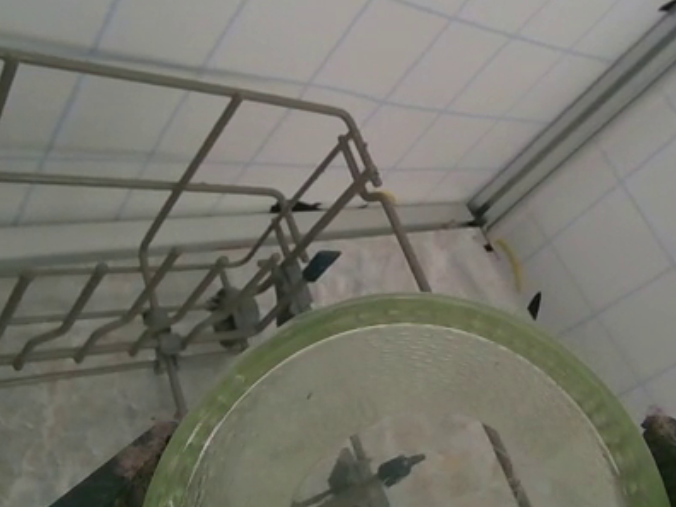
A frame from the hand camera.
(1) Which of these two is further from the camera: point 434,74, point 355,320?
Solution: point 434,74
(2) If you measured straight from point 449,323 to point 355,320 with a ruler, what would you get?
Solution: approx. 0.5 inches
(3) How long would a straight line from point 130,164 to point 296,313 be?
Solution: approx. 5.8 inches
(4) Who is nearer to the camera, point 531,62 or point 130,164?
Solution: point 130,164
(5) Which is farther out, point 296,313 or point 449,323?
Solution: point 296,313
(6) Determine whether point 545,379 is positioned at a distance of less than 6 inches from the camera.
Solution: yes
